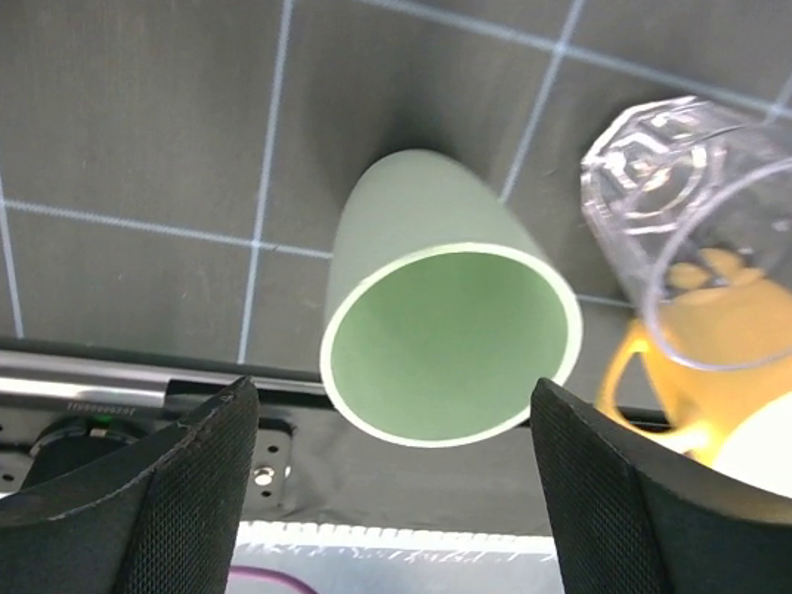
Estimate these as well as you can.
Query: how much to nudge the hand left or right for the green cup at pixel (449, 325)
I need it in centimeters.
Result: right: 2.1
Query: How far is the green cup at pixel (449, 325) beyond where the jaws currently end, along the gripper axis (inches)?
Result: 2.6
